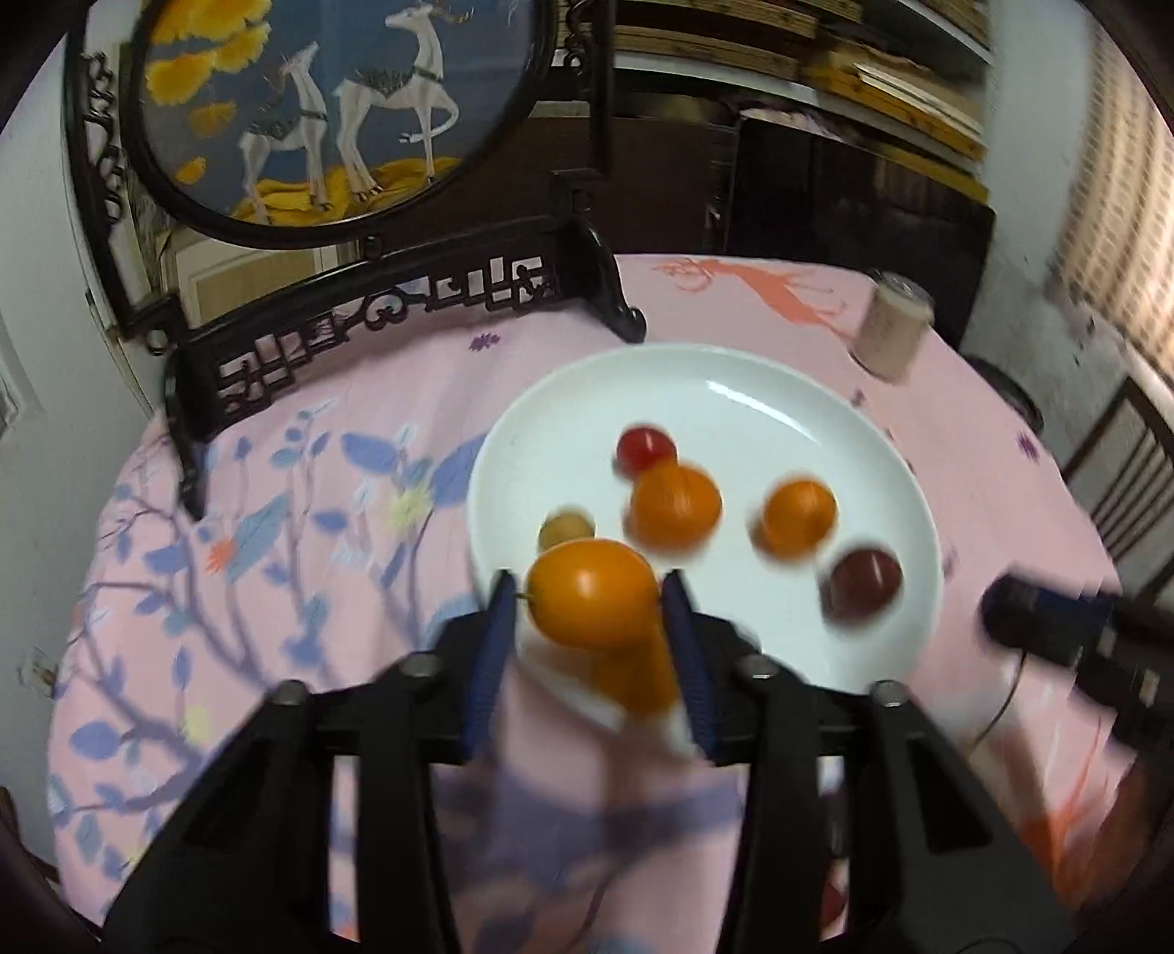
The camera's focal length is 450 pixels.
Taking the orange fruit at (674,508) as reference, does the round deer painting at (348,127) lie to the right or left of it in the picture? Left
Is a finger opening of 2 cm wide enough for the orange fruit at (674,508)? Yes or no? No
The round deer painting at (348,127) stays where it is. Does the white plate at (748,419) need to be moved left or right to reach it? Left
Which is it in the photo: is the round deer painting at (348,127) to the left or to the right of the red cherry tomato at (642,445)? Left
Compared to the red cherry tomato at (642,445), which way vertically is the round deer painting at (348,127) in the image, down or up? Up
